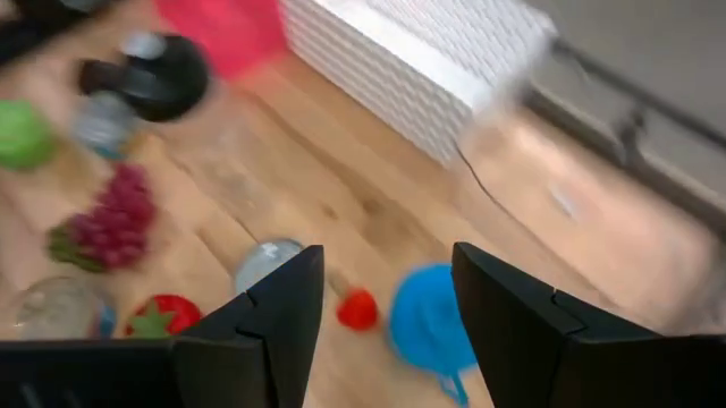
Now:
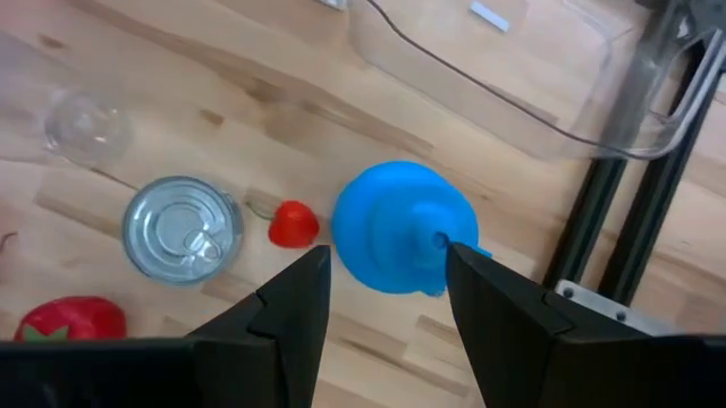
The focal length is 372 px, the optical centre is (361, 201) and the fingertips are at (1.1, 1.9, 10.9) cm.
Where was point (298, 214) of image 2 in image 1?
[363, 302]
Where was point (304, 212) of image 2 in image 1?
[369, 302]
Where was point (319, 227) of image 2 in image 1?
[376, 320]
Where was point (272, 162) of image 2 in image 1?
[359, 257]
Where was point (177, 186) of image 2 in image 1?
[287, 246]
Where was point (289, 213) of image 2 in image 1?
[357, 298]
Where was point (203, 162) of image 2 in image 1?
[311, 239]
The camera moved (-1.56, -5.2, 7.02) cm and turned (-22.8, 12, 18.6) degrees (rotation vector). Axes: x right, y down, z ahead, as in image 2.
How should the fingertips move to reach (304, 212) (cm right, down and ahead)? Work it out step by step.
Match in image 1: (369, 302)
Lens distortion: small
Corrected for the turn = (369, 302) rotated by (22.8, -12, -18.6) degrees = (299, 159)
Parallax in y = 159 − 212 = -53 px
Pixels from centre = 159 − 201 = -42 px
Depth = (focal length × move down − pixels from centre × move ahead) ÷ parallax = (372 × (-5.2) − (-42) × 7.02) ÷ (-53) = (-1934.4 − (-294.84)) ÷ (-53) = -1639.56 ÷ (-53) = 30.9 cm
Right of the camera = (x − centre x) × depth ÷ focal length = (304 − 361) × 30.9 ÷ 372 = -4.7 cm
Down from the camera = (y − centre y) × depth ÷ focal length = (212 − 201) × 30.9 ÷ 372 = 0.9 cm
From the fingertips = (right, down, depth) − fingertips = (-4.7, 0.9, 30.9) − (1.1, 1.9, 10.9) = (-5.8, -1.0, 20.0) cm
Between the fingers? no
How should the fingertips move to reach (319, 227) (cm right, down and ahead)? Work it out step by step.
Match in image 1: (376, 320)
Lens distortion: small
Corrected for the turn = (376, 320) rotated by (22.8, -12, -18.6) degrees = (311, 172)
Parallax in y = 172 − 227 = -55 px
Pixels from centre = 172 − 201 = -29 px
Depth = (focal length × move down − pixels from centre × move ahead) ÷ parallax = (372 × (-5.2) − (-29) × 7.02) ÷ (-55) = (-1934.4 − (-203.58)) ÷ (-55) = -1730.82 ÷ (-55) = 31.5 cm
Right of the camera = (x − centre x) × depth ÷ focal length = (319 − 361) × 31.5 ÷ 372 = -3.6 cm
Down from the camera = (y − centre y) × depth ÷ focal length = (227 − 201) × 31.5 ÷ 372 = 2.2 cm
From the fingertips = (right, down, depth) − fingertips = (-3.6, 2.2, 31.5) − (1.1, 1.9, 10.9) = (-4.7, 0.3, 20.6) cm
Between the fingers? no
